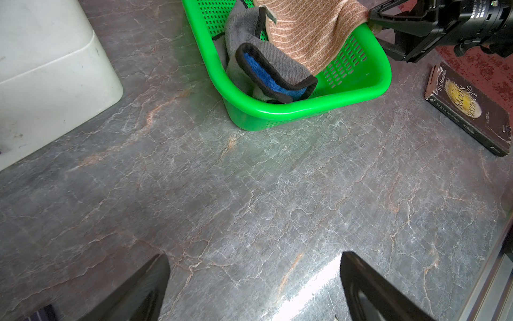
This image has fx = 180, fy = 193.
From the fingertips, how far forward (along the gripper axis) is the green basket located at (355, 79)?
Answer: 25.2 centimetres or so.
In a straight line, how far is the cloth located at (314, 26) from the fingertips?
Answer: Close to 36.6 centimetres.
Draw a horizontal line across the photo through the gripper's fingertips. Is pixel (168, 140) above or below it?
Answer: In the photo, pixel (168, 140) is above the gripper's fingertips.
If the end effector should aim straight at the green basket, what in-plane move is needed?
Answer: Move 16.3 centimetres to the right and 6.4 centimetres up.
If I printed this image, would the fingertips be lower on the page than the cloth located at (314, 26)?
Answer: Yes.
